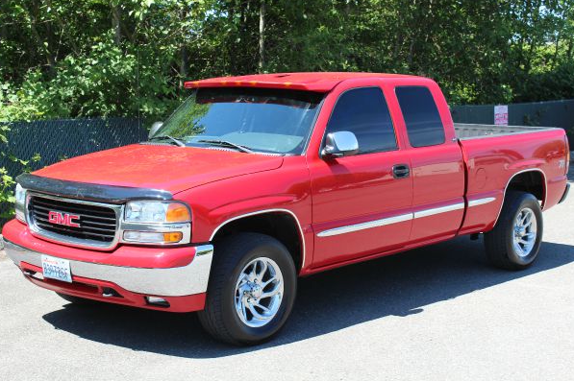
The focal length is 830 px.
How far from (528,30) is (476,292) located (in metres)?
12.9

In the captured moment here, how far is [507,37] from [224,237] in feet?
46.4

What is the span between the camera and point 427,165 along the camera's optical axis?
6.90 metres

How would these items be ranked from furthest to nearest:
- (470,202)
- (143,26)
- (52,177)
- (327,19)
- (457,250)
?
(327,19) > (143,26) > (457,250) > (470,202) > (52,177)

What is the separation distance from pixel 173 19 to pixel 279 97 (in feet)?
18.2

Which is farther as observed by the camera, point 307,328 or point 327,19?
point 327,19

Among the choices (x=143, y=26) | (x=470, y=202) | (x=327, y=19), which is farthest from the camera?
(x=327, y=19)

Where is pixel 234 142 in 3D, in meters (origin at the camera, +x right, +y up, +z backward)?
(-0.40, 0.37, -6.32)

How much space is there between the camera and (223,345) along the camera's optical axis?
18.8 ft

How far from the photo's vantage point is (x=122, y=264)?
17.2 ft

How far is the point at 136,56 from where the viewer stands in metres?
11.2

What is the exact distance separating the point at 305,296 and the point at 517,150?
256 cm

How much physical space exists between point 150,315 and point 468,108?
461 inches

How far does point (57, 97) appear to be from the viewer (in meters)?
10.7

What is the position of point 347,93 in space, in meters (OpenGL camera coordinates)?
(0.48, 0.76, -6.53)

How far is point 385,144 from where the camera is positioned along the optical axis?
669 centimetres

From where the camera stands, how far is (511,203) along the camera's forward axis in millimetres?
7944

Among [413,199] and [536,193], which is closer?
[413,199]

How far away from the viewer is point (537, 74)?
69.2 ft

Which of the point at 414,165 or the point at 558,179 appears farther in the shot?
the point at 558,179

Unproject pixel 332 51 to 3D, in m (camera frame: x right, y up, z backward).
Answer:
(0.76, 2.33, -13.85)

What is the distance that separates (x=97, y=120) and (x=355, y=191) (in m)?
5.12

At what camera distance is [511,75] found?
66.2 ft
